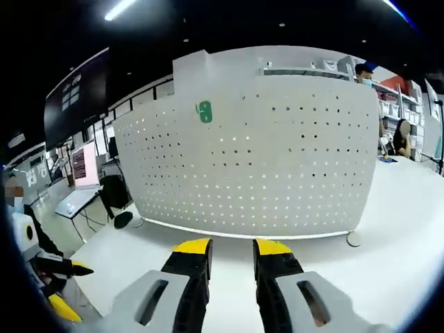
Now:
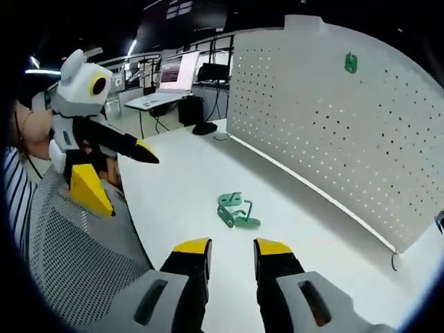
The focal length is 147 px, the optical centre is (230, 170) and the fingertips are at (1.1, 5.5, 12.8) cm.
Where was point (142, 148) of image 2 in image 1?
[78, 267]
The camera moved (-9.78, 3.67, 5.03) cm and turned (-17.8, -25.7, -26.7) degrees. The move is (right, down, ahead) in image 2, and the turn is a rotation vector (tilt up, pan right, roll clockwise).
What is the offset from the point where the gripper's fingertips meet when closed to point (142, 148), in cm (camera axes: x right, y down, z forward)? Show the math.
Same point in image 1: (78, 267)
Lens distortion: too large to triangulate
Estimated depth ≈ 18.3 cm
Right of the camera ≈ -12.7 cm
Down from the camera ≈ -3.1 cm
From the fingertips = (right, down, depth) - fingertips = (-12.7, -3.1, 18.3) - (1.1, 5.5, 12.8) = (-13.8, -8.6, 5.5) cm
If I closed now, would that point be between the fingertips? no
